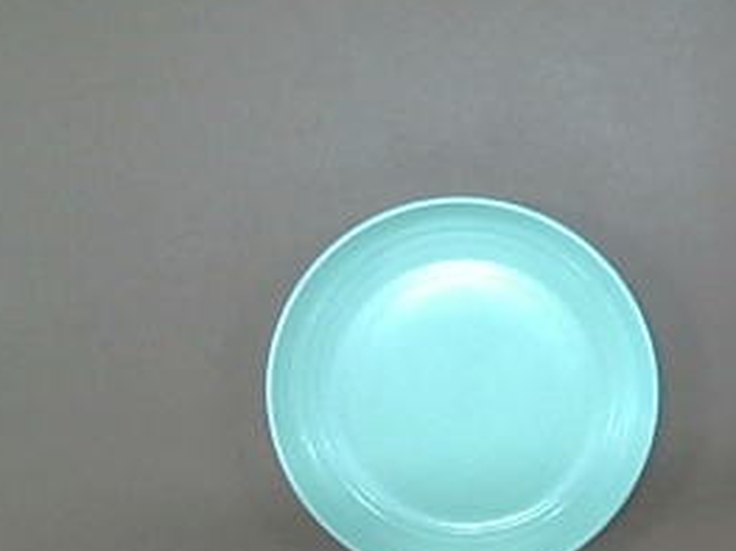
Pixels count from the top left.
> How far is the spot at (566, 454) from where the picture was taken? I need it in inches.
21.7
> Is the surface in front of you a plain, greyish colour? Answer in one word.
Yes
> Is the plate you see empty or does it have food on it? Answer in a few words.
It is empty
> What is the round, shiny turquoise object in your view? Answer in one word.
Plate
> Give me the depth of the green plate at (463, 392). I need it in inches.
22.1
